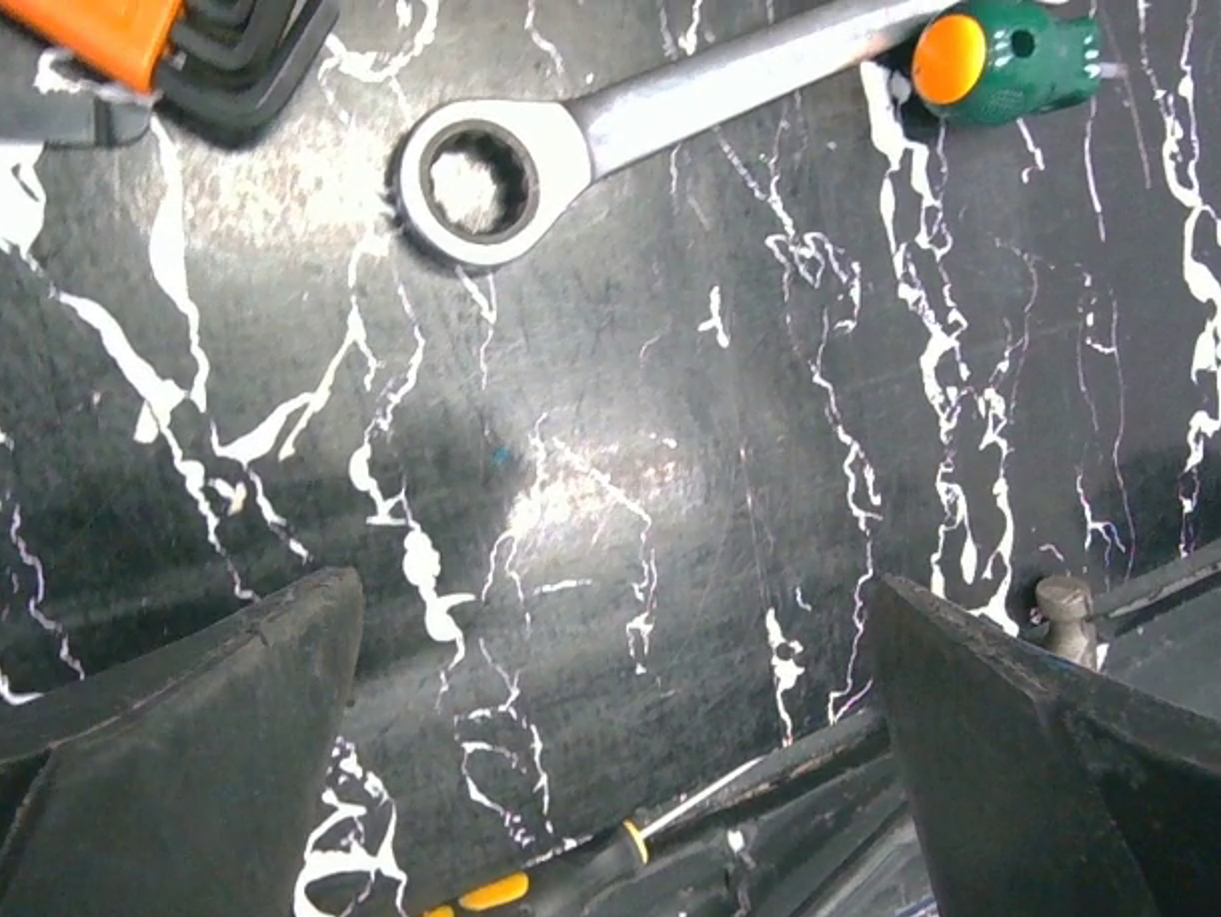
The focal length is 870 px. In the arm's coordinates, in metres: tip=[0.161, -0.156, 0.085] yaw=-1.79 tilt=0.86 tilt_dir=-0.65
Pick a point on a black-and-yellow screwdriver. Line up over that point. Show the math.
Black-and-yellow screwdriver: pixel (513, 915)
Spot straight below the gripper: (483, 527)
Gap right in the image ≈ 0.005 m
Gap up in the image ≈ -0.102 m
Image right, in the arm's axes = (cos(yaw), sin(yaw)) = (cos(-1.79), sin(-1.79)) = (-0.217, -0.976)
Image up, in the arm's axes = (-sin(yaw), cos(yaw)) = (0.976, -0.217)
Move = gap right × image right + gap up × image up = 0.005 × (-0.217, -0.976) + (-0.102) × (0.976, -0.217) = (-0.101, 0.017) m
New position = tip + move = (0.161, -0.156) + (-0.101, 0.017) = (0.060, -0.139) m
Distance to move = √((-0.101)² + 0.017²) = 0.102 m
Lined up before moving (within 0.02 m)? 0.102 ≥ 0.02, so no
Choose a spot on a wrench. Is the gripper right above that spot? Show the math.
Wrench: pixel (549, 149)
Spot straight below the gripper: (483, 527)
Gap right in the image ≈ 0.013 m
Gap up in the image ≈ 0.089 m
Image right, in the arm's axes = (cos(yaw), sin(yaw)) = (cos(-1.79), sin(-1.79)) = (-0.217, -0.976)
Image up, in the arm's axes = (-sin(yaw), cos(yaw)) = (0.976, -0.217)
Move = gap right × image right + gap up × image up = 0.013 × (-0.217, -0.976) + 0.089 × (0.976, -0.217) = (0.084, -0.032) m
New position = tip + move = (0.161, -0.156) + (0.084, -0.032) = (0.245, -0.188) m
Distance to move = √(0.084² + (-0.032)²) = 0.090 m
Lined up (within 0.02 m)? 0.090 ≥ 0.02, so no
